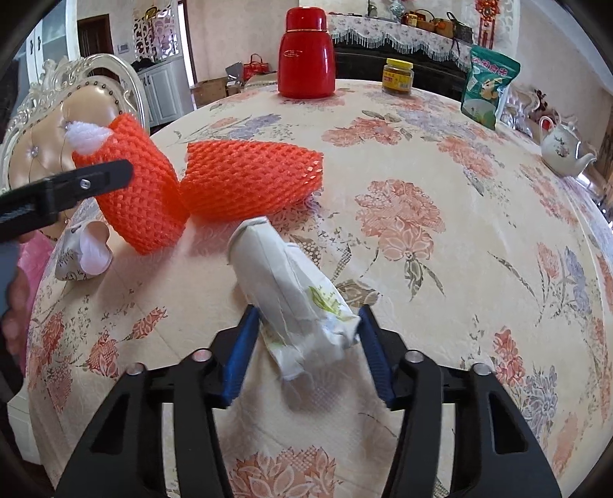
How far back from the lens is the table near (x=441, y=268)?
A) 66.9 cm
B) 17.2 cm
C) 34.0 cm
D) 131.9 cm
B
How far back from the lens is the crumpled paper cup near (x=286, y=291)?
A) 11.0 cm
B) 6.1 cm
A
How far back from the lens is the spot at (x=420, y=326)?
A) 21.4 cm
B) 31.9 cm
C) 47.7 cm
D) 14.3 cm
D
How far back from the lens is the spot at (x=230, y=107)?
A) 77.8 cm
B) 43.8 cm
B
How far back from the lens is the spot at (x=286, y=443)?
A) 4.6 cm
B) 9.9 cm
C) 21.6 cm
B
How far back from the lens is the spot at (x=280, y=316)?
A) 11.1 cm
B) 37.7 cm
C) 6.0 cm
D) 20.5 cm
A
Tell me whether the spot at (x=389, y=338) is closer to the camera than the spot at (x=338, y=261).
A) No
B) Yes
B
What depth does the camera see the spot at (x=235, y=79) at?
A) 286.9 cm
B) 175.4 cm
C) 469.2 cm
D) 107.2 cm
A
